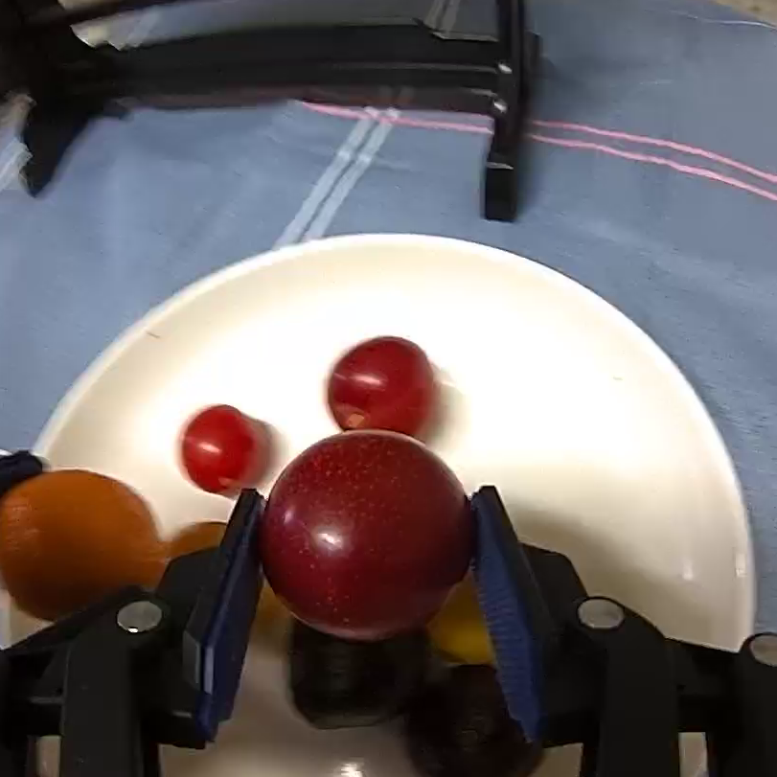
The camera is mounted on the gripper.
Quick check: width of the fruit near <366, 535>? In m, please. around 0.039 m
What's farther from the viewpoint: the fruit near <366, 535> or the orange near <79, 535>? the orange
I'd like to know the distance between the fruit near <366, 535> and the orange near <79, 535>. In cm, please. around 7.4 cm
